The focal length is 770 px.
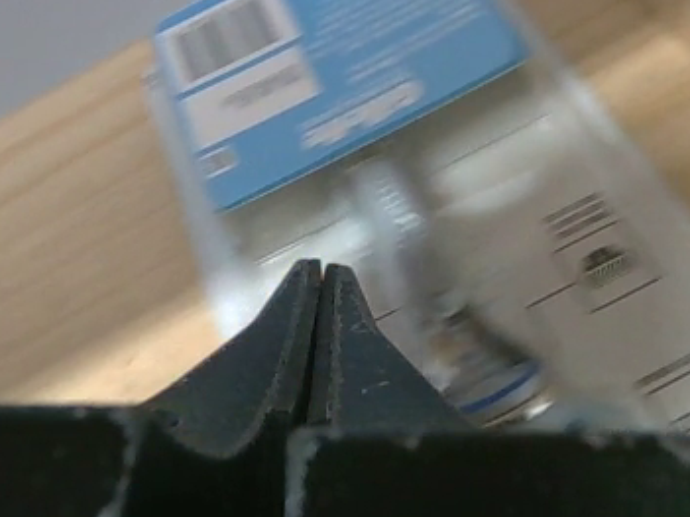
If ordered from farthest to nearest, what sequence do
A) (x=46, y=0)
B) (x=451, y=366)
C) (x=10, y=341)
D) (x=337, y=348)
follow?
(x=46, y=0) > (x=10, y=341) > (x=451, y=366) > (x=337, y=348)

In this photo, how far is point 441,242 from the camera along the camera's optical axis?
17.3 cm

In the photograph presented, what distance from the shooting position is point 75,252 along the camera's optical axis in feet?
0.670

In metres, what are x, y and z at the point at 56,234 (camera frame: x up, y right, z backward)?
(0.007, -0.078, -0.209)

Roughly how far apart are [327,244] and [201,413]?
107mm

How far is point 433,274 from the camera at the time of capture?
0.555ft

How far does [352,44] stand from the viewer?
0.187m

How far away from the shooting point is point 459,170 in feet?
0.590

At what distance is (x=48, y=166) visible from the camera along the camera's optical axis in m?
0.221

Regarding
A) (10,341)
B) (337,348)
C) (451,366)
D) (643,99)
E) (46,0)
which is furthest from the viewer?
(46,0)

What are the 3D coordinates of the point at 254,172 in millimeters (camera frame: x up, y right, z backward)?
(20, -21, -175)

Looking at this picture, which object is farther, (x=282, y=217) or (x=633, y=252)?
(x=282, y=217)

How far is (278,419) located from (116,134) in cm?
16.1

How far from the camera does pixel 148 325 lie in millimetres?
188

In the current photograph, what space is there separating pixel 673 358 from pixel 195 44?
0.139 meters

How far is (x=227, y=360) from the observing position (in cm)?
9.6

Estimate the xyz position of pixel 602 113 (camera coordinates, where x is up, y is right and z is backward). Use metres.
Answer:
(0.034, 0.060, -0.176)

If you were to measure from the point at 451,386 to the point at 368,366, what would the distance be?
0.064 meters

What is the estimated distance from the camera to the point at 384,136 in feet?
0.574

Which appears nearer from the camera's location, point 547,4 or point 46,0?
point 547,4

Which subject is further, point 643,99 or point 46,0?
point 46,0
